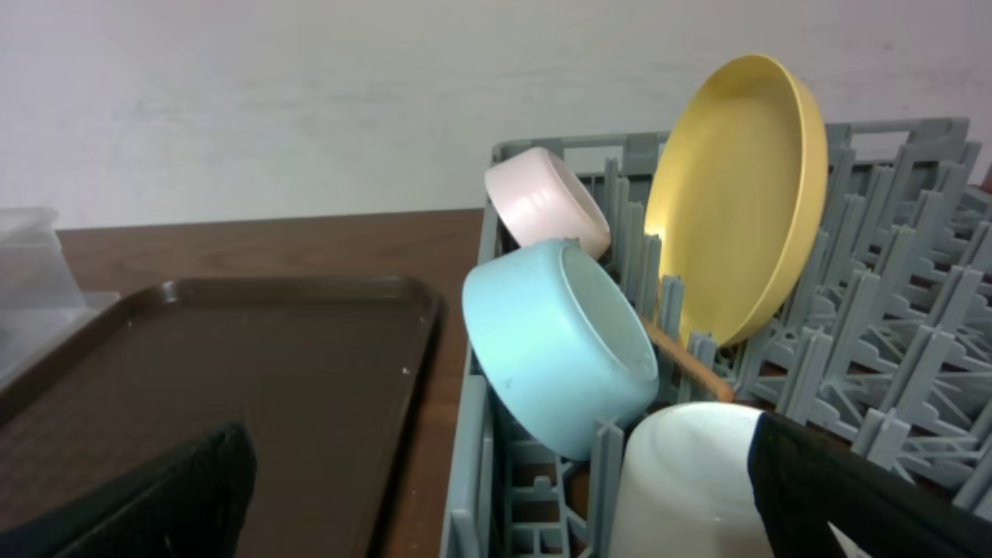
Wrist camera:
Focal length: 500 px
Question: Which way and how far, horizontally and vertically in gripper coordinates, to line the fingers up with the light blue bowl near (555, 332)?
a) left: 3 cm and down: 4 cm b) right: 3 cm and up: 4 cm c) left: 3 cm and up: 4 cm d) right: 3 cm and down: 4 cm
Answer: d

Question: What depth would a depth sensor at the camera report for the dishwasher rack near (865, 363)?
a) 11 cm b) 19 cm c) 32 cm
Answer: c

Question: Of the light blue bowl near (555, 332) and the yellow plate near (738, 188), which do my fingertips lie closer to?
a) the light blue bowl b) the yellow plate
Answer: a

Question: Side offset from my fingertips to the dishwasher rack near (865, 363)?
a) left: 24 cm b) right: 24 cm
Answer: b

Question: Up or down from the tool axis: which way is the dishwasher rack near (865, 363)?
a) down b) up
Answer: a

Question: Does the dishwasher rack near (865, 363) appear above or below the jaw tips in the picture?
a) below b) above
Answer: b

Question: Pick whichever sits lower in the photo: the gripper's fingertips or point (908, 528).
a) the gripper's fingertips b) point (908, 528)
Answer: b

